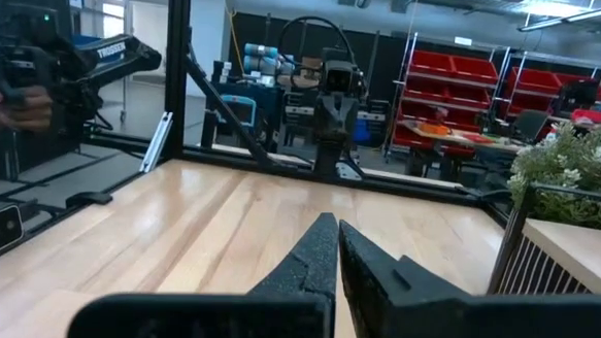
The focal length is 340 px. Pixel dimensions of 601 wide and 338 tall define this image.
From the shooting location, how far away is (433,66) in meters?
3.333

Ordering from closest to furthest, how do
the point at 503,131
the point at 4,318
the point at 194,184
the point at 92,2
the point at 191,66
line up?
the point at 4,318 → the point at 194,184 → the point at 191,66 → the point at 503,131 → the point at 92,2

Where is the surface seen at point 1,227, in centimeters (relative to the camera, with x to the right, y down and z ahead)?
(-32.7, 6.4, 36.0)

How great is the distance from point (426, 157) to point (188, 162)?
2465 mm

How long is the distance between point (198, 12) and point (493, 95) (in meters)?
3.505

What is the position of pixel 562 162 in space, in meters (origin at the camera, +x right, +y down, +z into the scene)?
(0.284, -0.007, 0.359)

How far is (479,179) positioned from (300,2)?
2.981 metres

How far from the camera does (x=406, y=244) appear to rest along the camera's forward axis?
1.743ft

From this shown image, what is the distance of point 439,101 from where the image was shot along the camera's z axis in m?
3.215

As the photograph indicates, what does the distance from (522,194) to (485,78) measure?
11.364 feet

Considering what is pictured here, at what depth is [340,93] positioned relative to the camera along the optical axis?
1.871 ft

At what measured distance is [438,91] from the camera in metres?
3.298

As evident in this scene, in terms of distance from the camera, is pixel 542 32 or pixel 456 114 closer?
pixel 456 114

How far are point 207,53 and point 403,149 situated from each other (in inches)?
105.12

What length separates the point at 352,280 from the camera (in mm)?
84

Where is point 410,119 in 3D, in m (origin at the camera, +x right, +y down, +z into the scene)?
(1.074, -0.487, 3.246)

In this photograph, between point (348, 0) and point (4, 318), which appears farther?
point (348, 0)

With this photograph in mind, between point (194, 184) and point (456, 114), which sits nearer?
point (194, 184)

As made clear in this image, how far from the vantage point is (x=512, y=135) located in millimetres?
3092

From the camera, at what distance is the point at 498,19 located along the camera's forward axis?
415.7 cm

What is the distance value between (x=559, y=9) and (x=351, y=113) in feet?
16.431

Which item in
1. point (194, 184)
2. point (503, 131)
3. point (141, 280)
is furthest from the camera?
point (503, 131)

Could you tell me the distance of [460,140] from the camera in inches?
100.64
